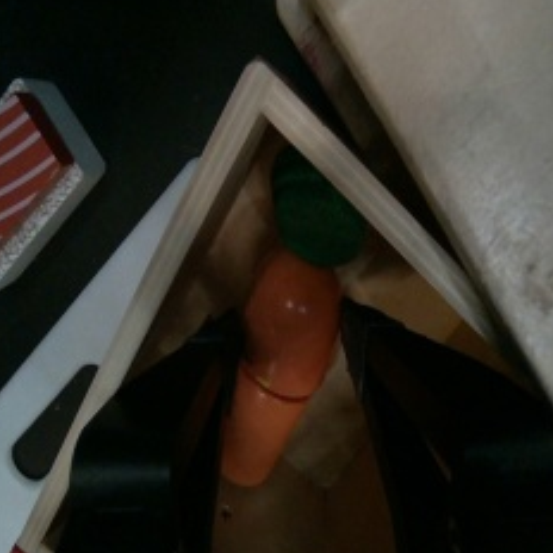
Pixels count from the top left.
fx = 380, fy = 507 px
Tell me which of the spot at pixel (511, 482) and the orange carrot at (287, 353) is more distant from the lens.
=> The orange carrot at (287, 353).
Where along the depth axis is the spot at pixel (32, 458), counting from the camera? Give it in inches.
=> 8 inches.
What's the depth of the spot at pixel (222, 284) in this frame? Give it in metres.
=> 0.17 metres.
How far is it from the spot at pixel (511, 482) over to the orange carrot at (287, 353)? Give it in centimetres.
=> 7 centimetres.
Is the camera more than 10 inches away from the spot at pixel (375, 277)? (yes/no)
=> No.
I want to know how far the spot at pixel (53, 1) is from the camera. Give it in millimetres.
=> 157 millimetres.
